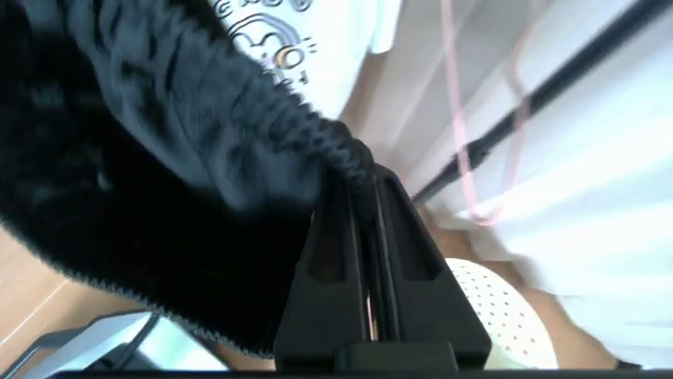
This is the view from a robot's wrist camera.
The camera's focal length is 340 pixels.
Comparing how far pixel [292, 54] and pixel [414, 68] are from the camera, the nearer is pixel [292, 54].
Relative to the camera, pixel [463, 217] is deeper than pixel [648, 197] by 0.49 m.
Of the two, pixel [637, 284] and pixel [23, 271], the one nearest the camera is pixel [637, 284].
